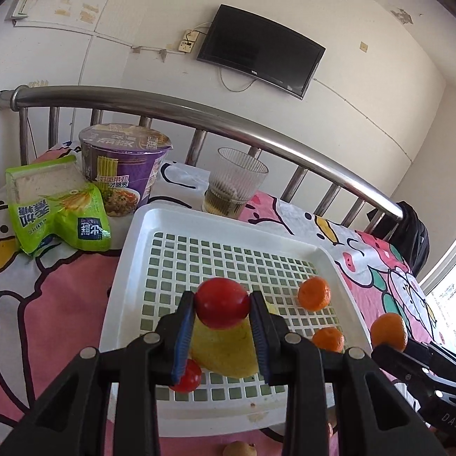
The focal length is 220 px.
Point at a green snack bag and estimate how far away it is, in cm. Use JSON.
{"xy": [52, 198], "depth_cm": 17.8}
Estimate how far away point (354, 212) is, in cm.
63.2
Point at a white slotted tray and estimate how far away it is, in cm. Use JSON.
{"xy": [174, 247], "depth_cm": 26.2}
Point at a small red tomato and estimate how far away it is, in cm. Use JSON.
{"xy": [221, 300], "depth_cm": 11.3}
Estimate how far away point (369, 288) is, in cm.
38.6
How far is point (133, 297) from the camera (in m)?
0.186
